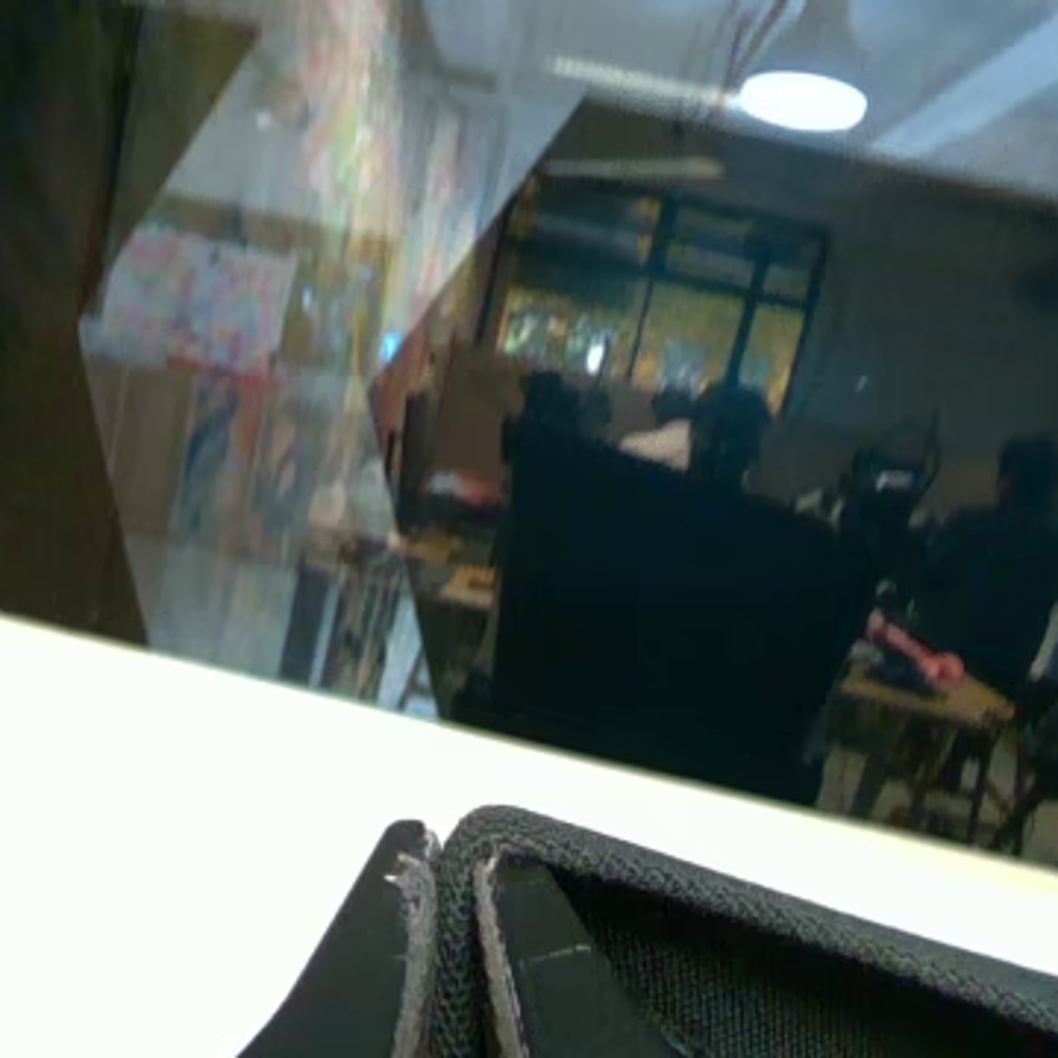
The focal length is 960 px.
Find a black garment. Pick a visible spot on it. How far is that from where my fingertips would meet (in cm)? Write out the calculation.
Where the fingertips would meet: pixel (447, 868), depth ~ 9.5 cm
Black garment: pixel (1015, 562), depth ~ 60.2 cm
Forward = object depth - fingertip depth = 60.2 - 9.5 = 50.7 cm
Right of the fingertips ~ 35.5 cm
Down from the fingertips ~ -1.3 cm
Total distance = sqrt(forward**2 + right**2 + down**2) = sqrt(50.7**2 + 35.5**2 + (-1.3)**2) = 61.9 cm
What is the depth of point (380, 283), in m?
0.615
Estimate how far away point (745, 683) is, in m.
0.631
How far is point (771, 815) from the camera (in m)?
0.610
